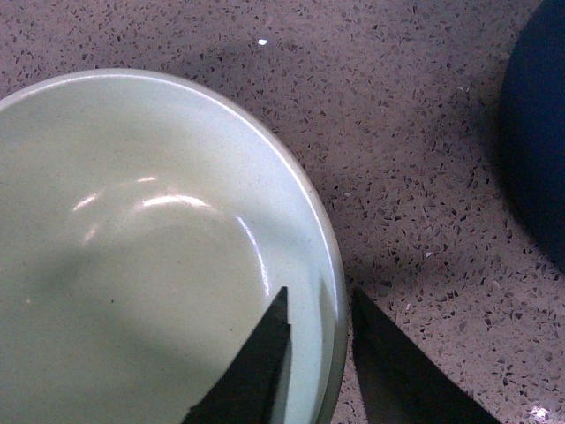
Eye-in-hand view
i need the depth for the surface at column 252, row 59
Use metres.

0.145 meters

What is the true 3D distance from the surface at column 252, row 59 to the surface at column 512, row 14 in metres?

0.104 meters

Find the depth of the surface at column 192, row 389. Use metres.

0.132 meters

